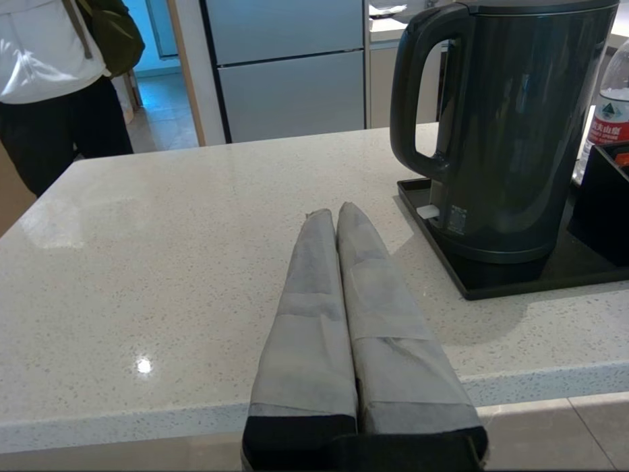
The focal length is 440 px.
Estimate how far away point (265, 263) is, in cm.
50.5
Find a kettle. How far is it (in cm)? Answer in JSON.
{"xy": [526, 49], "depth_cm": 35.0}
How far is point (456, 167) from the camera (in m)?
0.430
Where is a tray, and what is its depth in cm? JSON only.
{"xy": [574, 267], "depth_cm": 44.5}
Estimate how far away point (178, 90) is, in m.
4.821
